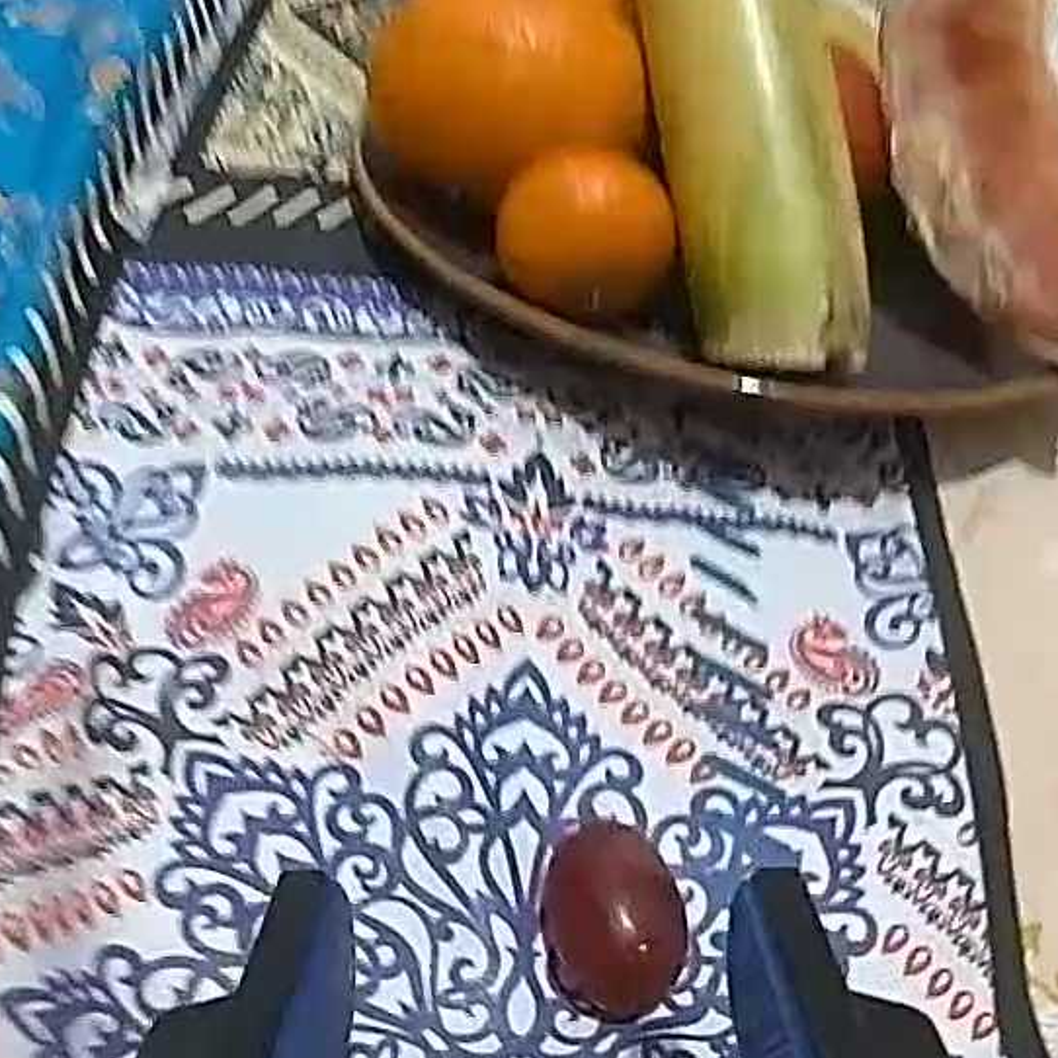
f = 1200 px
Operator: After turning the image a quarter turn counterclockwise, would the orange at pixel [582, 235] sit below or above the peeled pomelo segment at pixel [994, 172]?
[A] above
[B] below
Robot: [B]
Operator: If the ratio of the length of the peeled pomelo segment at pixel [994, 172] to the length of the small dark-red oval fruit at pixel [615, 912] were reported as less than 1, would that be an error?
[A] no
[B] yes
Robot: [B]
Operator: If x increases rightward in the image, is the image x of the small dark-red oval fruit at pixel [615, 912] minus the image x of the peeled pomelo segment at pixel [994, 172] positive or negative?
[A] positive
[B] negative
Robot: [B]
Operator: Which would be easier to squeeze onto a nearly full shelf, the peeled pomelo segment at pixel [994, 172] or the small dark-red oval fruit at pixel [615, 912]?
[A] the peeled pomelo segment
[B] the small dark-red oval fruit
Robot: [B]
